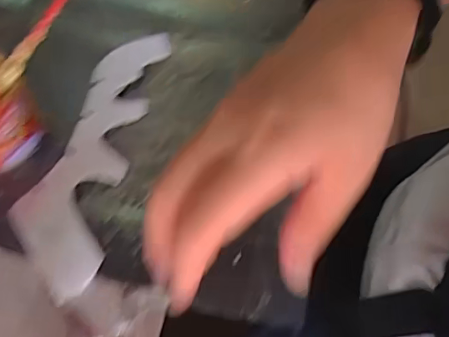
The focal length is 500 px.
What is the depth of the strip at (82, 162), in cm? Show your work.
Edge pixels: (149, 36), (60, 305)
Actual size ~ 22.8 cm
Size in the image = sqrt((149 - 60)**2 + (305 - 36)**2) = 283 px
Distance from the camera = focal length * actual size / size in the image = 500 * 22.8 / 283 = 40.3 cm
